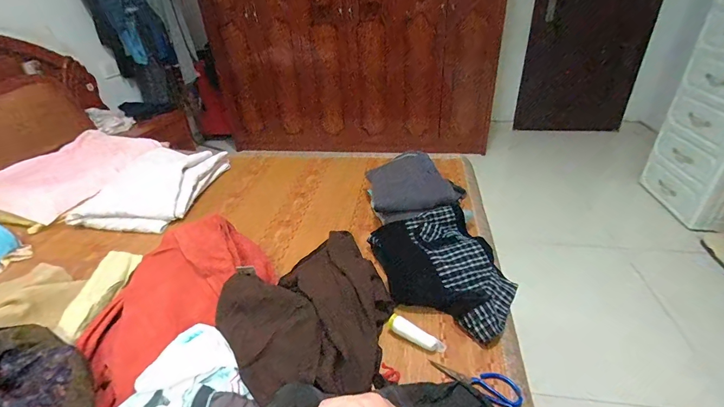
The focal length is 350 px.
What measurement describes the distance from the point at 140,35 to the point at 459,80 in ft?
6.171

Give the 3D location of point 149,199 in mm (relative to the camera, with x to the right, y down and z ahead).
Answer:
(-773, -15, 1284)

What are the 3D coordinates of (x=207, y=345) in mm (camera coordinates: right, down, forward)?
(-310, 283, 707)

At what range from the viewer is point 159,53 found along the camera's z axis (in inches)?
84.67

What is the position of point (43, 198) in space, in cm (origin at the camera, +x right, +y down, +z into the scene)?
(-123.3, -2.0, 136.6)

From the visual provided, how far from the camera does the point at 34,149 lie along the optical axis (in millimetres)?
1659

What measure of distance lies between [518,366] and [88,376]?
874mm

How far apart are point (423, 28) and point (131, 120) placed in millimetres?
1713

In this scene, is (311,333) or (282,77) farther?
(282,77)

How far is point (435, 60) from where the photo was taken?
2.098 meters

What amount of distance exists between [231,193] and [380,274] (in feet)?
2.703

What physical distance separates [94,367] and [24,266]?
0.665 m

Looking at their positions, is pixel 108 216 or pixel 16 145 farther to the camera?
pixel 16 145

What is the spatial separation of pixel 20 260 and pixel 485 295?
143.2cm

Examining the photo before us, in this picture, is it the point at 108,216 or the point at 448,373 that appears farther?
the point at 108,216

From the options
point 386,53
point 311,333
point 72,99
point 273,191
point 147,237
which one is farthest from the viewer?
point 386,53

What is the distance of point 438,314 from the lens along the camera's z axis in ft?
2.922

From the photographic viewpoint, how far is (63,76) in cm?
177.4

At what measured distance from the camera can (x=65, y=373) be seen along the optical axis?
0.656 m

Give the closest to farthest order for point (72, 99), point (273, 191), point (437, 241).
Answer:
point (437, 241), point (273, 191), point (72, 99)

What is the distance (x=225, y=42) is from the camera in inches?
97.84

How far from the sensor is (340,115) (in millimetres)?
2658

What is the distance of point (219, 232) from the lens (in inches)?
36.31
